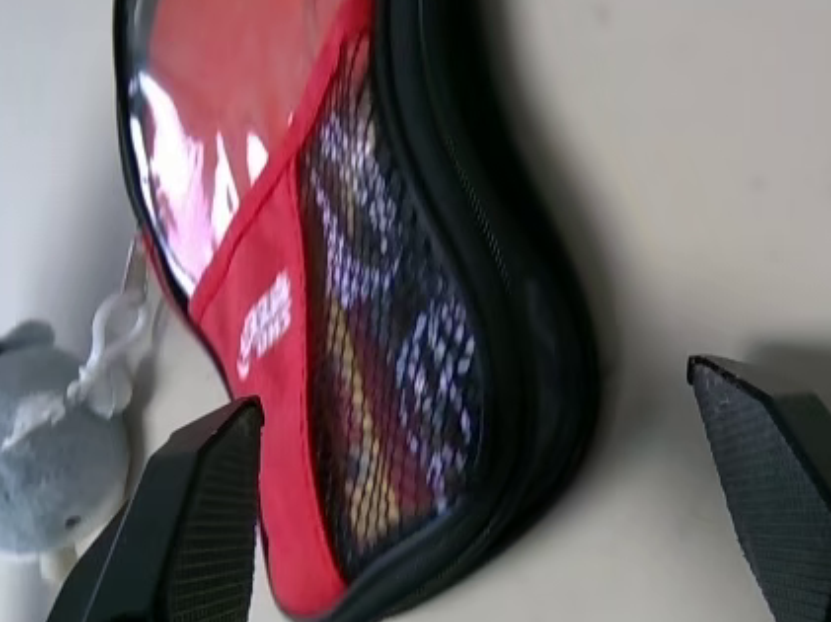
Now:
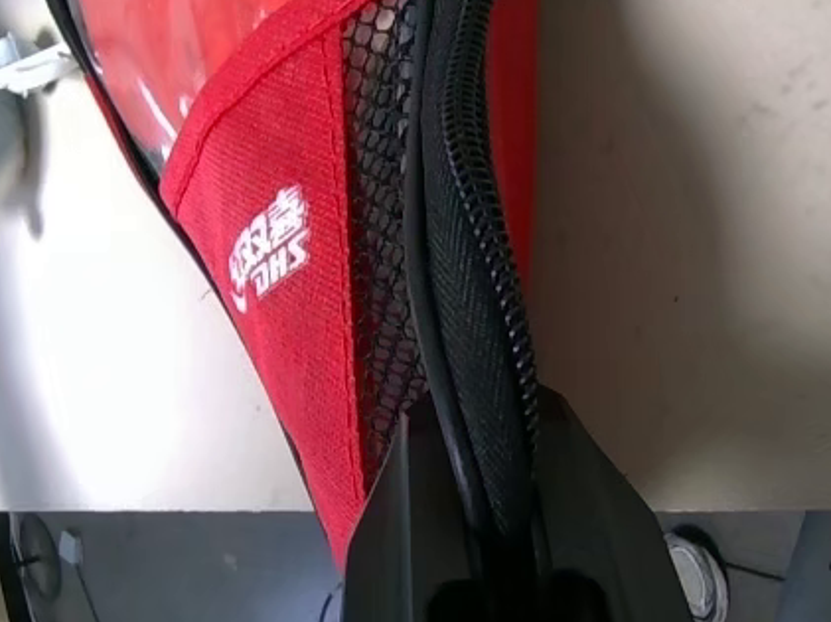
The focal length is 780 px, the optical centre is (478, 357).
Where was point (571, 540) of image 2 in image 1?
on the gripper
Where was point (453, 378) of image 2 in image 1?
moved
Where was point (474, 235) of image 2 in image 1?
moved
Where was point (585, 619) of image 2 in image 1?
on the gripper
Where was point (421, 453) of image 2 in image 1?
on the gripper
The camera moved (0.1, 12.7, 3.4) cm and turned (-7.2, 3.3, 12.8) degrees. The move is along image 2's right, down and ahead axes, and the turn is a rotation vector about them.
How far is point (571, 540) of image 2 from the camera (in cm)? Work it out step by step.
In image 1: it moves with the camera, so can't triangulate
Depth ≈ 8.8 cm
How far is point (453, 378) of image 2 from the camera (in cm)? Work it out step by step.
In image 1: it moved, so can't triangulate
Depth ≈ 9.3 cm
